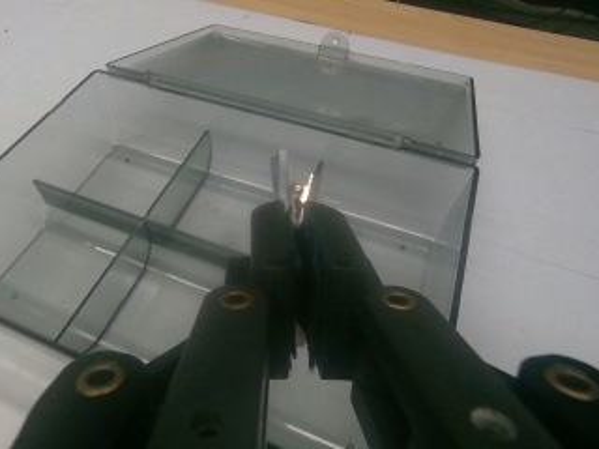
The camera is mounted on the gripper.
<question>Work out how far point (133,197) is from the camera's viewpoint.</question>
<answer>It's roughly 20.0cm from the lens.</answer>
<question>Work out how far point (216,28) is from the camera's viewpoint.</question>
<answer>It's roughly 29.2cm from the lens.</answer>
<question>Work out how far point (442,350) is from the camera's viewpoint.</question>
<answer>It's roughly 6.2cm from the lens.</answer>
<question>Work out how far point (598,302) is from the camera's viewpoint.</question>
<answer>It's roughly 18.4cm from the lens.</answer>
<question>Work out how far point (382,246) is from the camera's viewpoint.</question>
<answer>It's roughly 18.9cm from the lens.</answer>
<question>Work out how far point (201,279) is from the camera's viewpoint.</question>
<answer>It's roughly 17.4cm from the lens.</answer>
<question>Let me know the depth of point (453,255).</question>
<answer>15.1cm or so.</answer>
